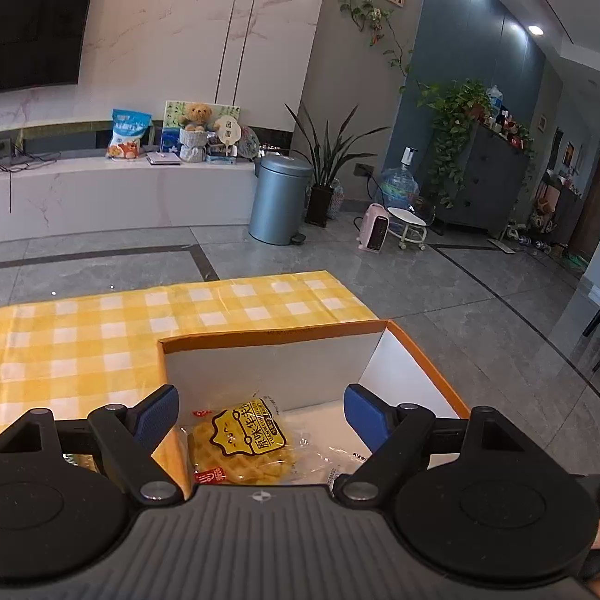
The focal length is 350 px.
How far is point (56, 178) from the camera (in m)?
1.197
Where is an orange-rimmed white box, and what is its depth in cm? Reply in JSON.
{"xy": [303, 367], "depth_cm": 30.2}
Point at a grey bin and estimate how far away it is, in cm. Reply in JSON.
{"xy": [283, 176], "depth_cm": 144.2}
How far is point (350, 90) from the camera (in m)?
1.755
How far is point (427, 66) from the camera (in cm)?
175.6
